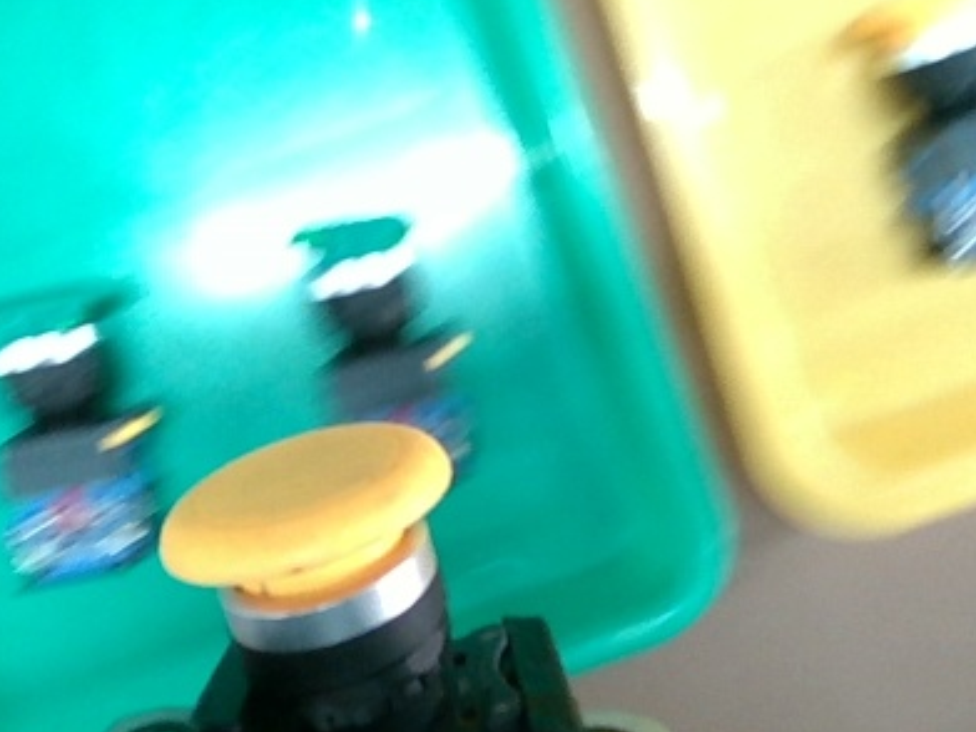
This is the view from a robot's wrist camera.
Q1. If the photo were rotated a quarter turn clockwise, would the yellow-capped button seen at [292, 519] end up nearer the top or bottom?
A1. top

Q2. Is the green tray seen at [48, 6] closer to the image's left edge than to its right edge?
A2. yes

